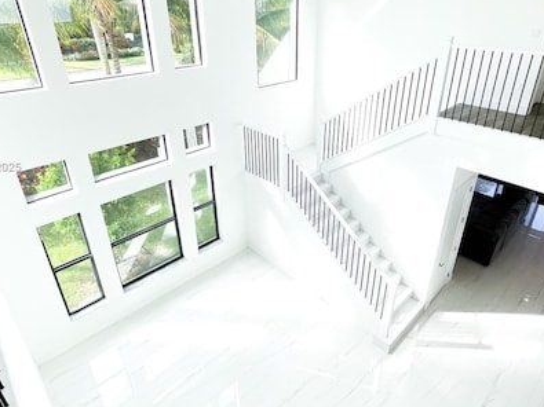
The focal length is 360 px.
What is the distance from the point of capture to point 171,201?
5804 millimetres

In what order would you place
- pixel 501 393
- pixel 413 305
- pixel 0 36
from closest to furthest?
pixel 0 36, pixel 501 393, pixel 413 305

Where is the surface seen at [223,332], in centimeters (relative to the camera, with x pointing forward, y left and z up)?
(562, 69, -186)

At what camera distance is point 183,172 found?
18.5ft

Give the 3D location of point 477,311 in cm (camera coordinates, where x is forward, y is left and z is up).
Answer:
(569, -318, -163)

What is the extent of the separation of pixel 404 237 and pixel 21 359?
4.72 metres

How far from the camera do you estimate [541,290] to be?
19.5ft

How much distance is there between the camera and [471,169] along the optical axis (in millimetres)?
4340

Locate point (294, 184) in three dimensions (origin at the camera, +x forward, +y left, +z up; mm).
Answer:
(5632, -357, 319)

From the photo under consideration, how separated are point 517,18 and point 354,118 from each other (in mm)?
2725

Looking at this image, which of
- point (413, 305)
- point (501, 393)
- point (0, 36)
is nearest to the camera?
point (0, 36)

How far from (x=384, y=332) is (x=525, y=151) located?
292 cm

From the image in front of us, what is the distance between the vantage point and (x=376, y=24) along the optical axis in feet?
18.9

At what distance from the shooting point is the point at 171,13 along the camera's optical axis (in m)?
4.74

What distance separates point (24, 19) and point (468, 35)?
5.51 m

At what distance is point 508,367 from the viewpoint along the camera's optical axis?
4899mm

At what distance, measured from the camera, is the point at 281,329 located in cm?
564

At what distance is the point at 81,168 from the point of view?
4650mm

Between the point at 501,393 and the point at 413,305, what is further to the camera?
the point at 413,305

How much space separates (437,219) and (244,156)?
321 centimetres

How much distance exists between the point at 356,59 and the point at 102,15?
4.14 metres

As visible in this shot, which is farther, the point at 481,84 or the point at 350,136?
the point at 350,136
